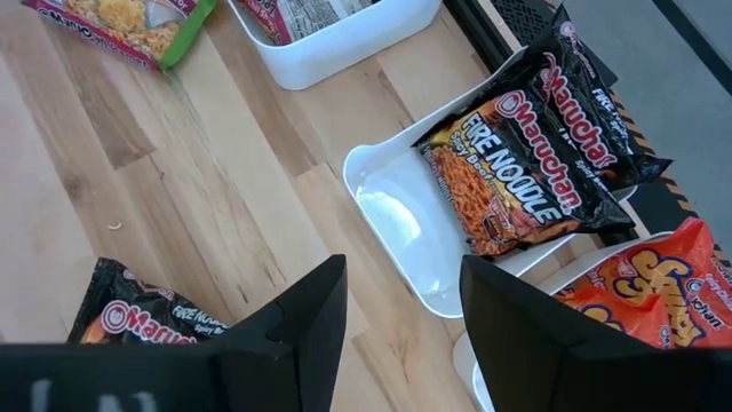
Prompt: Does the black packet seen at 532,155 lie left or right of the jaws?
Response: Right.

Prompt: Give me the range from the camera to the black packet seen at 532,155. Measure in centimetres.
Response: 26.9 cm.

